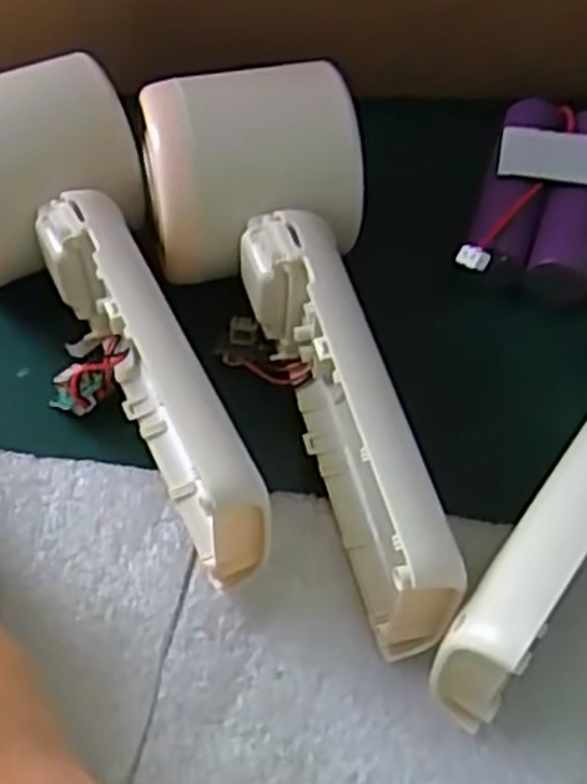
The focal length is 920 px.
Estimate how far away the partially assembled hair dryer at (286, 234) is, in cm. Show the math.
Endpoints: (245, 71), (388, 661)
True span ≈ 15.2 cm
Apparent span = √((388 − 245)² + (661 − 71)²) = 607 px
Depth = focal length × true span / apparent span = 920 × 15.2 / 607 = 23.0 cm
